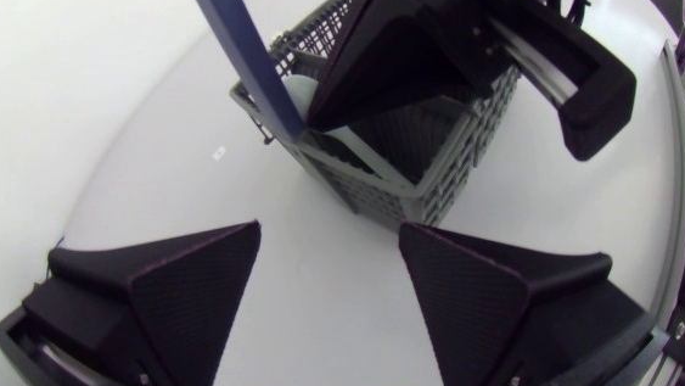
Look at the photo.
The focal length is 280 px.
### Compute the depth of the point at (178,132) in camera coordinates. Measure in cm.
Roughly 38.3 centimetres.

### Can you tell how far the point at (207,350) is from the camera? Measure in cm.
Roughly 6.5 centimetres.

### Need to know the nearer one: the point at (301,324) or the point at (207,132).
The point at (301,324).

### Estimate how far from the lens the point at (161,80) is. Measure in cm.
Roughly 50.5 centimetres.

